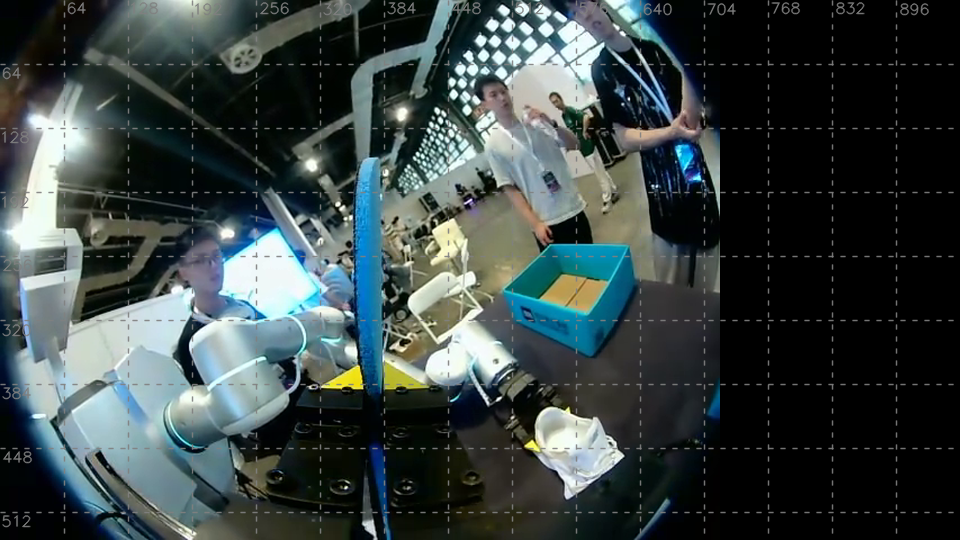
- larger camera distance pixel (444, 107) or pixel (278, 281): Pixel (444, 107).
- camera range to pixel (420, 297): 1.7 m.
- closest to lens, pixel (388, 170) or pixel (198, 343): Pixel (198, 343).
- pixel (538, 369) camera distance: 0.5 m.
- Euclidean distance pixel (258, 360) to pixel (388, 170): 7.5 m.
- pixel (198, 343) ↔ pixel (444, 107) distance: 8.0 m.
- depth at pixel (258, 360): 0.3 m.
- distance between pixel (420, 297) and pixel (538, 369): 1.2 m.
